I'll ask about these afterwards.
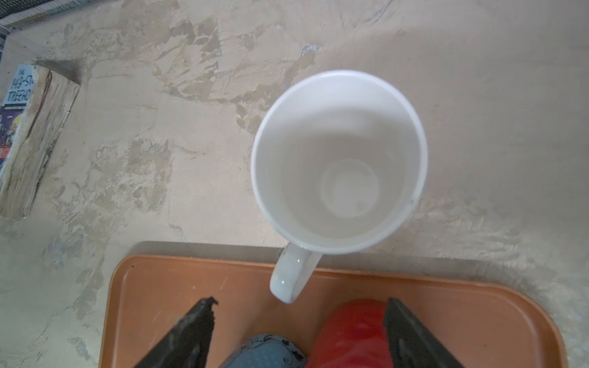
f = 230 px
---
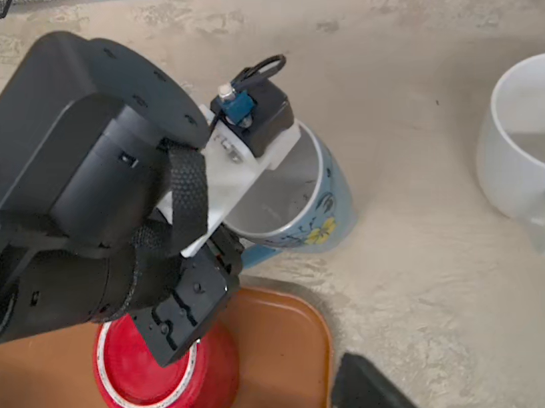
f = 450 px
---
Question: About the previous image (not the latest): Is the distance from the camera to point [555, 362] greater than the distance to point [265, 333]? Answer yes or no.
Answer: No

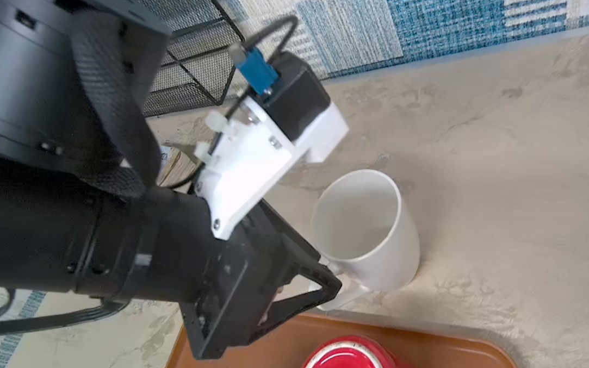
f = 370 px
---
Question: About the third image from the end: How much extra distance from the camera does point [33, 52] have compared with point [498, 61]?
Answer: 222 mm

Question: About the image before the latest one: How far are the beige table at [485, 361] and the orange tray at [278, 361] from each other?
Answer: 134 mm

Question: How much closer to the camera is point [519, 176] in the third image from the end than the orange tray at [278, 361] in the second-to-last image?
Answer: 209 mm

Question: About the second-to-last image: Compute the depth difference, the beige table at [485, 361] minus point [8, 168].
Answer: 238 mm

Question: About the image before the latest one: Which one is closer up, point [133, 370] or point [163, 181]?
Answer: Point [163, 181]

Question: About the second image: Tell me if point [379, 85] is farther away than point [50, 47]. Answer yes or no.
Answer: Yes

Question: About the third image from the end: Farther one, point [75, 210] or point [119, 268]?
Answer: Point [75, 210]

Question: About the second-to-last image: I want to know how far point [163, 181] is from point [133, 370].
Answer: 181 mm

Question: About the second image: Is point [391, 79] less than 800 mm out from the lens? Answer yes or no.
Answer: Yes

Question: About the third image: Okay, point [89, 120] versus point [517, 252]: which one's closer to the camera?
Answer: Point [89, 120]

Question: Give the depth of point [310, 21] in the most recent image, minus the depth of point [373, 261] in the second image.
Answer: 165 mm

